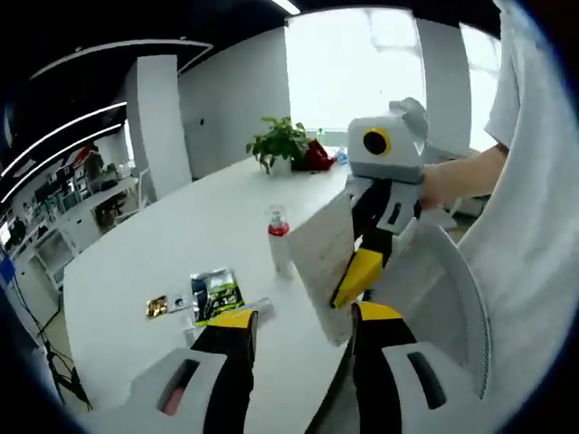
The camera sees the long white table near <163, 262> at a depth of 49 centimeters.
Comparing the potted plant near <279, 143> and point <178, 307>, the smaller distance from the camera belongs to point <178, 307>.
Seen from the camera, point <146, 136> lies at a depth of 193 centimeters.
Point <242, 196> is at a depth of 89 centimeters.
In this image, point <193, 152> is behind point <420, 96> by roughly 184 centimeters.
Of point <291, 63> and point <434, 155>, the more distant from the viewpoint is point <291, 63>.
